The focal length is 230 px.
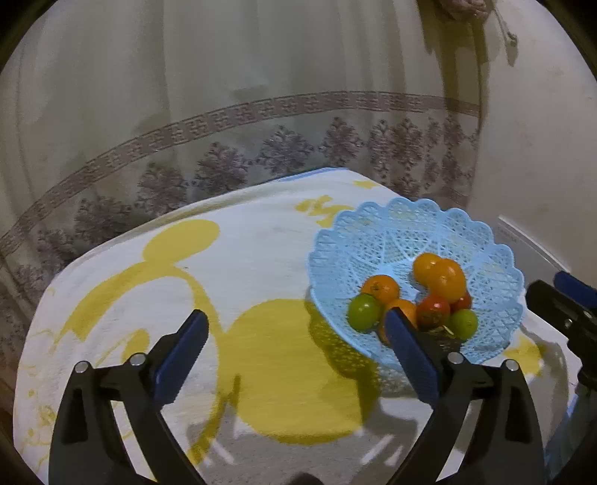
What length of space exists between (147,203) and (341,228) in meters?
0.441

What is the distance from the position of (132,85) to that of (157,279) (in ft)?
1.278

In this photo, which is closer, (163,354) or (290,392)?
(163,354)

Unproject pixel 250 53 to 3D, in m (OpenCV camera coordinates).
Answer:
(-0.095, -0.407, 0.350)

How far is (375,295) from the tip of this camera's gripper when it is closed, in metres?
0.090

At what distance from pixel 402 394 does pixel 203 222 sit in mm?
396

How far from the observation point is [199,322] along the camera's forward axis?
101mm

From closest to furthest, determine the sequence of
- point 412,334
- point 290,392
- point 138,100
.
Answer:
point 412,334
point 290,392
point 138,100

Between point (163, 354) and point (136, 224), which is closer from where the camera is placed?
point (163, 354)

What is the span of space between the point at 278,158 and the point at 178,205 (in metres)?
0.266

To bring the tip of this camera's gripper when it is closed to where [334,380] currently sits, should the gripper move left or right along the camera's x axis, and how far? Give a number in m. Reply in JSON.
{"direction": "right", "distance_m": 0.032}

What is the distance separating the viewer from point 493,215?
2.285ft

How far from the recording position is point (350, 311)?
0.176m

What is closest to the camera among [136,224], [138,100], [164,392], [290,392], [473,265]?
[164,392]

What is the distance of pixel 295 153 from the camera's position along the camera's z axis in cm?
53.1

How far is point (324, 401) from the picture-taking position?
6.03 inches

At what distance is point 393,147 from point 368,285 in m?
0.513

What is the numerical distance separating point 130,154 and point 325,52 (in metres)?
0.496

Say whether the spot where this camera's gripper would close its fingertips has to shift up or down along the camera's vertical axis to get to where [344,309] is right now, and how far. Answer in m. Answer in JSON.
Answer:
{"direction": "down", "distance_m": 0.020}

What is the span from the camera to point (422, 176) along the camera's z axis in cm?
58.4

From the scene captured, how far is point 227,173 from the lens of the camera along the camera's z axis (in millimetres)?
491

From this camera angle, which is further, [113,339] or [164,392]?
[113,339]

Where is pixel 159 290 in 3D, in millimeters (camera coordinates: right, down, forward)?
(-185, 60, 268)

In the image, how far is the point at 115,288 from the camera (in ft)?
0.893

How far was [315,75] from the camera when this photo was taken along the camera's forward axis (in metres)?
0.425

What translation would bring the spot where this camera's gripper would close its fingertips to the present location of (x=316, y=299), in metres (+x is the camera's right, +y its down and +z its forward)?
(0.015, 0.003, 0.032)

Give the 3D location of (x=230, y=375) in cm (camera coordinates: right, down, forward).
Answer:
(-6.0, 11.7, 17.9)
